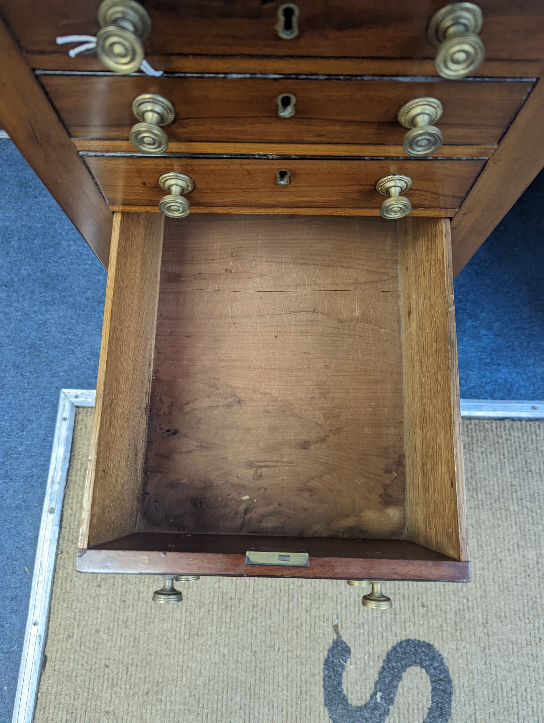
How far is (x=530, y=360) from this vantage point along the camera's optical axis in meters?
1.33

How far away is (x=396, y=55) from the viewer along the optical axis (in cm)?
50

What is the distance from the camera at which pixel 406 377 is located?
35.9 inches

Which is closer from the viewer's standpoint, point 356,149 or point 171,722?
point 356,149

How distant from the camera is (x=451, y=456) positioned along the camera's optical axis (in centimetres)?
71

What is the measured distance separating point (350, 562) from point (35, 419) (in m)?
1.02

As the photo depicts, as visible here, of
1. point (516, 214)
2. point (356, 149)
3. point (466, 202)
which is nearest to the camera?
point (356, 149)

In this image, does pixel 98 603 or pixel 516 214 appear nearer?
pixel 98 603

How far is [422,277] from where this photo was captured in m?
0.85

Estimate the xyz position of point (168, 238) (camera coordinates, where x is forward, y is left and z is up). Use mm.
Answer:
(979, 211, 252)

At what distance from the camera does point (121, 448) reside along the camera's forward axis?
0.79m

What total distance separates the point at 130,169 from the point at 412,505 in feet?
2.34

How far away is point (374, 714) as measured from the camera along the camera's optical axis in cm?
113

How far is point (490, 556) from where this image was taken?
3.94 feet

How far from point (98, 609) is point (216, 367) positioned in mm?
729

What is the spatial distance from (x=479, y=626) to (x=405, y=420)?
2.13ft

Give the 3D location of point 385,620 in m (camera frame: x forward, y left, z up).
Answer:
(1.18, -0.28, -0.64)

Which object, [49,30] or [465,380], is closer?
[49,30]

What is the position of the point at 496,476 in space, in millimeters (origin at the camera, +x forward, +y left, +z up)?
(1244, -584, -298)

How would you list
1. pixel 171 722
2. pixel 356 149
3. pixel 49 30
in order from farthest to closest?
pixel 171 722
pixel 356 149
pixel 49 30

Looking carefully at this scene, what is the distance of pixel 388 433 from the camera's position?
0.91 m

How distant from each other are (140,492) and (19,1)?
0.71 m

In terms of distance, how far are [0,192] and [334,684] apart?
1628mm
